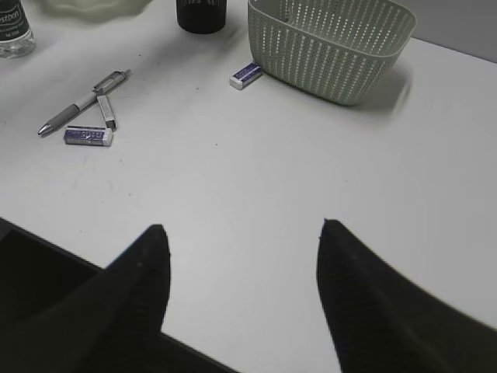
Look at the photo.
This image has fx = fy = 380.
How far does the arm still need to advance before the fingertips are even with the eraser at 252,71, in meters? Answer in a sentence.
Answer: Counting only the direction the gripper points, the eraser at 252,71 is ahead of the jaw tips by 0.436 m.
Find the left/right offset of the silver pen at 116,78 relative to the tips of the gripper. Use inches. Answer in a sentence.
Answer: The left/right displacement of the silver pen at 116,78 relative to the tool tip is 6.3 in left.
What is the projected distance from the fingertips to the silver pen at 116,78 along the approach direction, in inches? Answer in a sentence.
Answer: Projected onto the approach axis, the distance from the fingertips to the silver pen at 116,78 comes to 16.0 in.
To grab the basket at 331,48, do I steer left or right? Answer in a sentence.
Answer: From the hand's current position, the basket at 331,48 is to the right.
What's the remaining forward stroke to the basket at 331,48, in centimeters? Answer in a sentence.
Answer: Only counting the approach direction, the basket at 331,48 is forward of the fingertip plane by 36.6 cm.
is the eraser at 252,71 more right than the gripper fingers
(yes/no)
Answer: yes
